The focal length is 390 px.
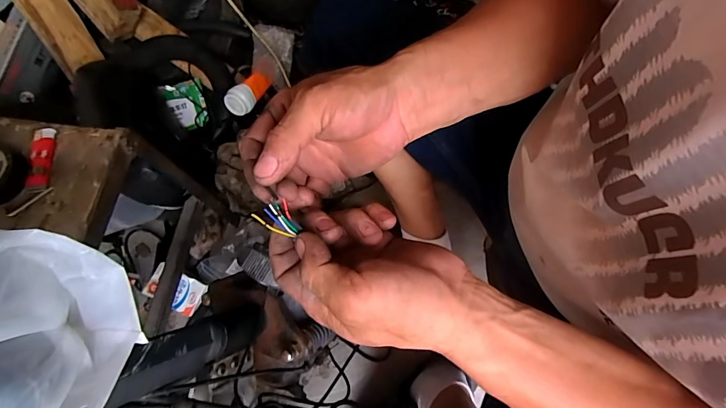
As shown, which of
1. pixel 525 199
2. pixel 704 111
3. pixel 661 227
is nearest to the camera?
pixel 704 111

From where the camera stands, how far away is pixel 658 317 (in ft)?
0.763

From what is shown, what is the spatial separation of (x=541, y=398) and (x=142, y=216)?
2.350 ft

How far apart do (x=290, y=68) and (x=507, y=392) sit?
0.818m

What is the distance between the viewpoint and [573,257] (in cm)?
30.4

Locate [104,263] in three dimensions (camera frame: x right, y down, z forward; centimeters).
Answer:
(-11.9, 2.7, 17.9)

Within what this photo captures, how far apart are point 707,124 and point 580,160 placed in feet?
0.374

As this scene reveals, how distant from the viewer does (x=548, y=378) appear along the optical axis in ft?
0.776

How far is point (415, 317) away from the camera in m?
0.225

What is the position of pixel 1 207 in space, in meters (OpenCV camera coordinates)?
(-0.403, 0.004, 0.432)

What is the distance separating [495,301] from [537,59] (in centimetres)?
21.4

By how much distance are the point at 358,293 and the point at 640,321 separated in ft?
0.597

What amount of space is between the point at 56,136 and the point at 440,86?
1.483ft

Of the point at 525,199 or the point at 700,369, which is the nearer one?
the point at 700,369

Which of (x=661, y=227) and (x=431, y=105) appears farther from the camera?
(x=431, y=105)

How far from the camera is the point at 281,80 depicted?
34.49 inches

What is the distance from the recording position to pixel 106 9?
0.757m

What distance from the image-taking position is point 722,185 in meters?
0.196

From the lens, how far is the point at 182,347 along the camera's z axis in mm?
339

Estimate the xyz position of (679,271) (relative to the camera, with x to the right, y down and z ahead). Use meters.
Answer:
(0.184, 0.039, 0.226)

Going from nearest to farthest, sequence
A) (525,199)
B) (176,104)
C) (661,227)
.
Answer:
(661,227) < (525,199) < (176,104)

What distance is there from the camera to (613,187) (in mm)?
256

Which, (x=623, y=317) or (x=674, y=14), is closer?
(x=674, y=14)
